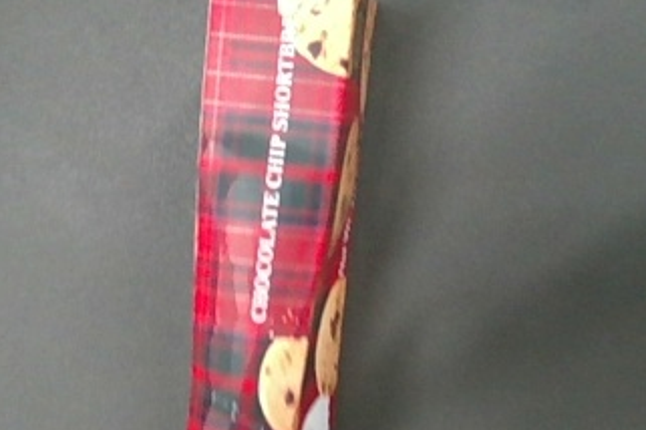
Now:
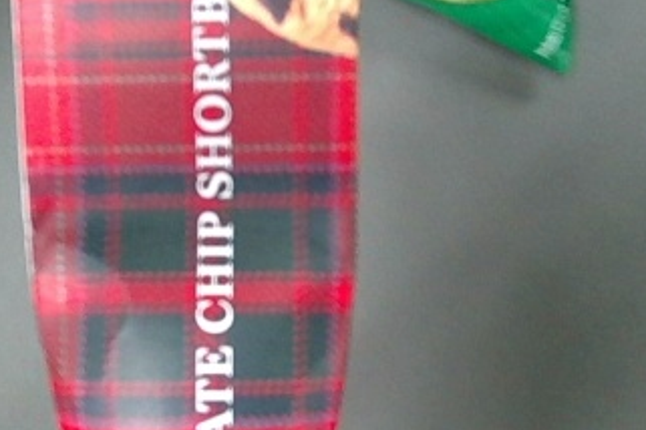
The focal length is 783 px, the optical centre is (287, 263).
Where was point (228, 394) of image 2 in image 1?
moved
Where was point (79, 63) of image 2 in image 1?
moved
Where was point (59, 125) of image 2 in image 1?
moved
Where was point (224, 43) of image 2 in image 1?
moved
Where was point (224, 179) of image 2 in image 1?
moved
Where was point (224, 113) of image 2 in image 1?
moved
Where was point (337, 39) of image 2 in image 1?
moved
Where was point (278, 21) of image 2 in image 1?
moved
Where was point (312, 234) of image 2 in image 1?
moved
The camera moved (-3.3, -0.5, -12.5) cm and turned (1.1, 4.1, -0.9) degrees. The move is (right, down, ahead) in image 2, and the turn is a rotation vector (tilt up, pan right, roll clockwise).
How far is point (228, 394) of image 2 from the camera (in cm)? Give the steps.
In image 1: it moved, so can't triangulate
Depth by eye ≈ 9.5 cm
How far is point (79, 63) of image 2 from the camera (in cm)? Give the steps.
In image 1: it moved, so can't triangulate
Depth by eye ≈ 9.0 cm
